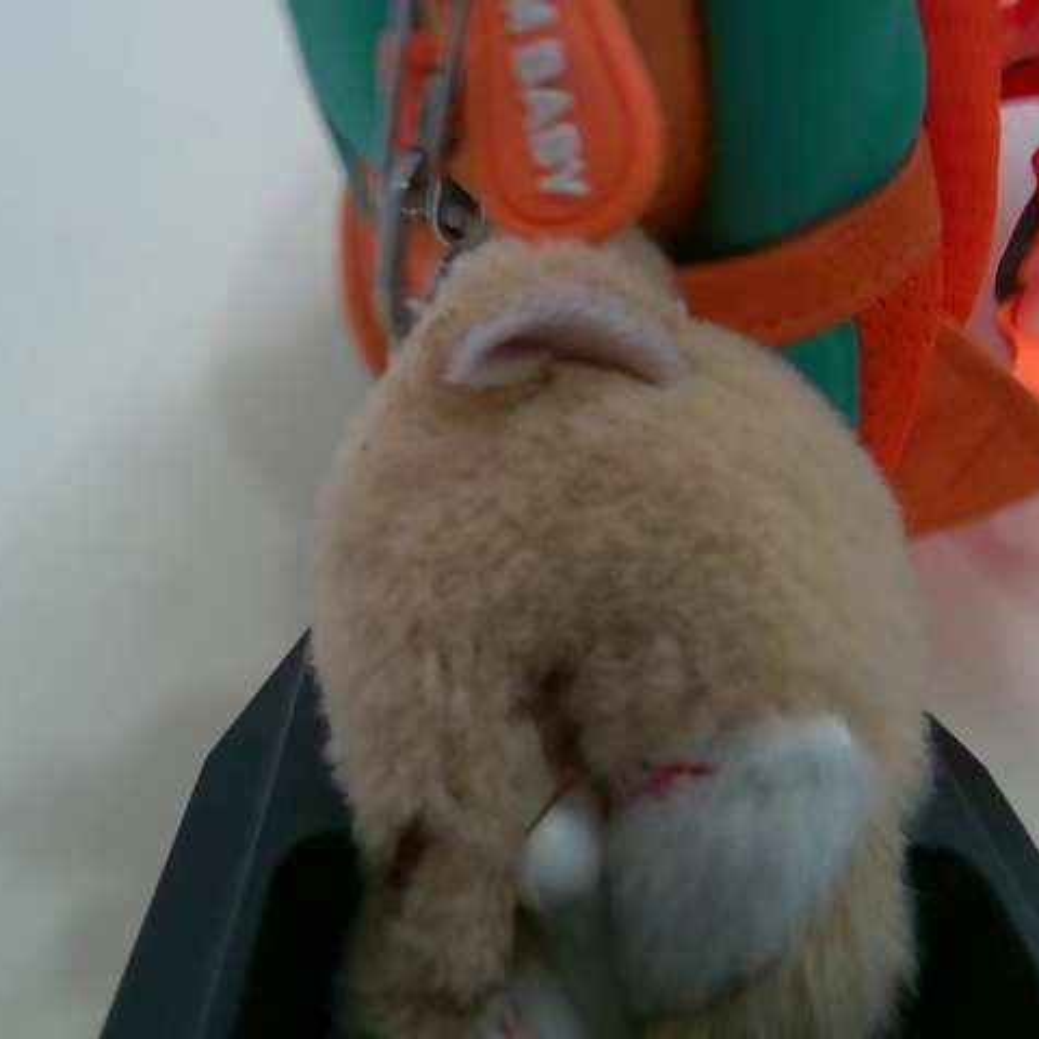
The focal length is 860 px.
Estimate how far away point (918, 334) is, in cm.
10.6
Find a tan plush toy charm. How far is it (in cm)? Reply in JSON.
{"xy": [617, 633], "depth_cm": 5.9}
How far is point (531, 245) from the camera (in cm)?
7.1
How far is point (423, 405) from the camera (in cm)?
6.4
